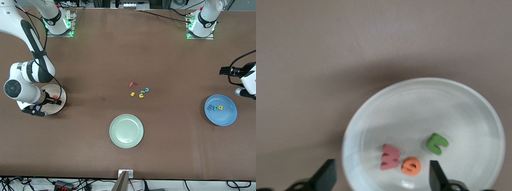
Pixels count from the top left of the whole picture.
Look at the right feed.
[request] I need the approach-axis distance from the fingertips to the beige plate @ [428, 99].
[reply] 2.1 inches
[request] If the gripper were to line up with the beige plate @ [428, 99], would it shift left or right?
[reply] Right
